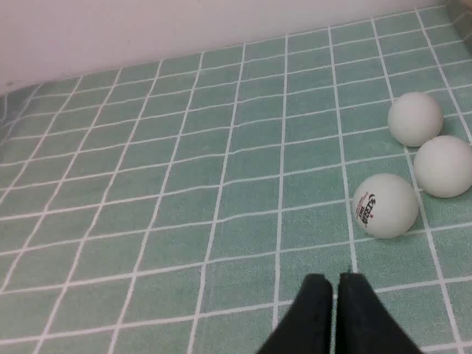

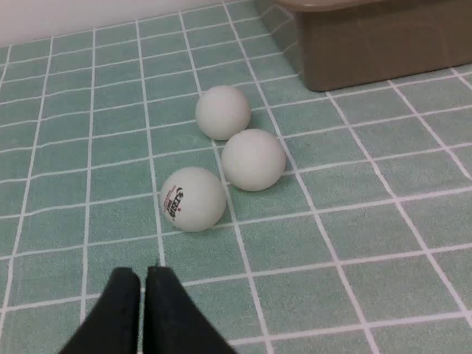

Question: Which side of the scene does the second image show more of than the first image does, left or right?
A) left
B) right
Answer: B)

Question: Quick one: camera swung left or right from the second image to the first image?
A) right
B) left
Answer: B)

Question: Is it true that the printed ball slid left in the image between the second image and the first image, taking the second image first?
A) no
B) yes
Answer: A)

